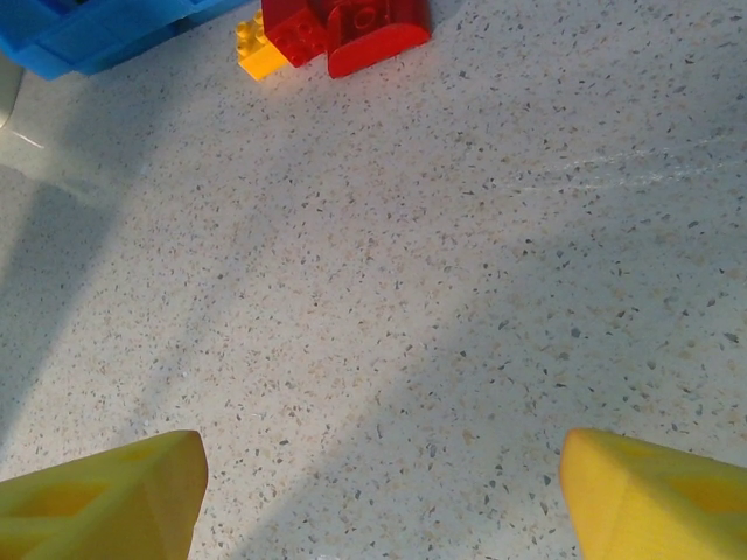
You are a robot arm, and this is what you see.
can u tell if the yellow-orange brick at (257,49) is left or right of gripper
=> left
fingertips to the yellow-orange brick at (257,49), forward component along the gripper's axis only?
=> 10.3 in
